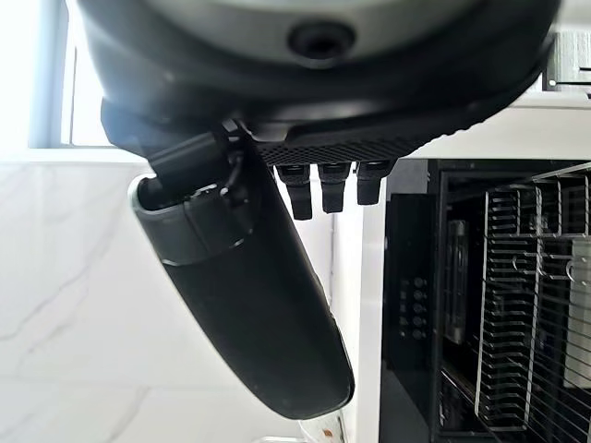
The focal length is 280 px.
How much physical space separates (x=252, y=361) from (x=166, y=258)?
39 mm

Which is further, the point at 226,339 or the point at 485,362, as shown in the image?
the point at 485,362

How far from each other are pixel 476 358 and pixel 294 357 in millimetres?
564

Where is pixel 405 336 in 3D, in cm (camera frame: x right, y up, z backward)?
(20.1, -18.9, -50.5)

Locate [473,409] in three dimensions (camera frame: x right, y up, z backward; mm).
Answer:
(321, -319, -499)

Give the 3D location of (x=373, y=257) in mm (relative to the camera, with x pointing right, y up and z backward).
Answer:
(133, -42, -470)

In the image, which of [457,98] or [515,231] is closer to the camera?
[457,98]

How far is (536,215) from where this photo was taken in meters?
0.482

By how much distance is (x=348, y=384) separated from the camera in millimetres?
97

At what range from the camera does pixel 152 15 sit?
39 millimetres

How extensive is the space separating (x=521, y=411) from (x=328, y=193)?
0.602 metres

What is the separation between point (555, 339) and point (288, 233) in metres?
0.644

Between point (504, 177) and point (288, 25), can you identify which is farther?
point (504, 177)

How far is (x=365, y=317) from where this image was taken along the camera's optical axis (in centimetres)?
47.0

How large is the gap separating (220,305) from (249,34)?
56 mm

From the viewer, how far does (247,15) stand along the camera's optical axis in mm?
39

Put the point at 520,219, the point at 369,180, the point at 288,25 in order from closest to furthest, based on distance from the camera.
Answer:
the point at 288,25 → the point at 369,180 → the point at 520,219

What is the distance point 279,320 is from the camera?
7.3cm

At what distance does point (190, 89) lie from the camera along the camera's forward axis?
0.151 ft

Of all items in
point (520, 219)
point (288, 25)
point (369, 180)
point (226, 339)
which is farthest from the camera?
point (520, 219)

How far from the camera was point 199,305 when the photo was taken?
0.068 metres

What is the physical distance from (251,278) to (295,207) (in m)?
0.111

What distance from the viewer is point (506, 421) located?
49.2 centimetres
